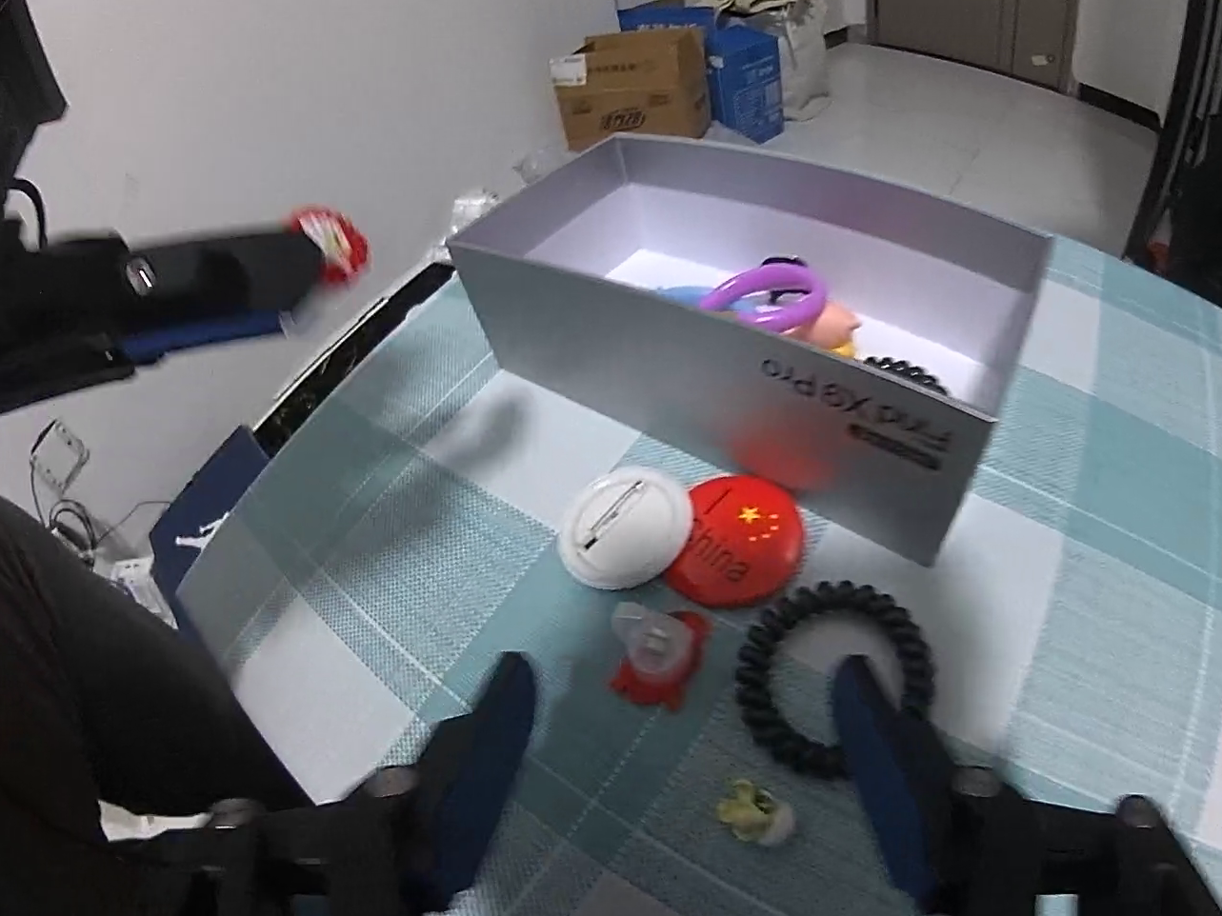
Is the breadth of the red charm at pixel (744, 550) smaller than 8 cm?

yes

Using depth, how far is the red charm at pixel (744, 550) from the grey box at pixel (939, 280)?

12.1 cm

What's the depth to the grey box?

18.4 cm

